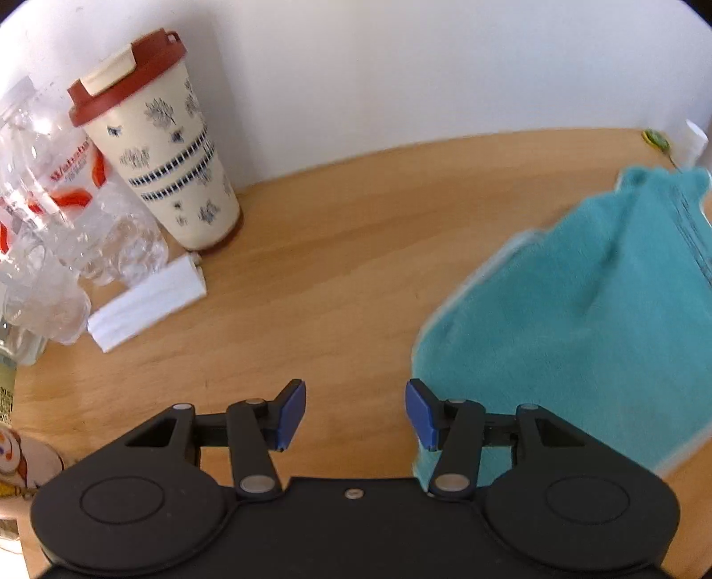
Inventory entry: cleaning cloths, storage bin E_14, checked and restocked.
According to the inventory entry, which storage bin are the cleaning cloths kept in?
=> The cleaning cloths are kept in storage bin E_14.
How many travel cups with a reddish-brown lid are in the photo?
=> There is one travel cup with a reddish-brown lid.
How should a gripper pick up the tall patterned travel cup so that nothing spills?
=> Grasp it gently around the middle of its body and keep it upright.
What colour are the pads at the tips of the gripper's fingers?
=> The pads on the gripper's fingertips are blue.
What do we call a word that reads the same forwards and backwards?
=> A palindrome
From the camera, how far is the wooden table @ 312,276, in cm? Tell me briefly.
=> Looks like 24.2 centimeters.
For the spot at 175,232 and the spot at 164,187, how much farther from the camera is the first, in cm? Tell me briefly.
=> 4.5 centimeters more distance.
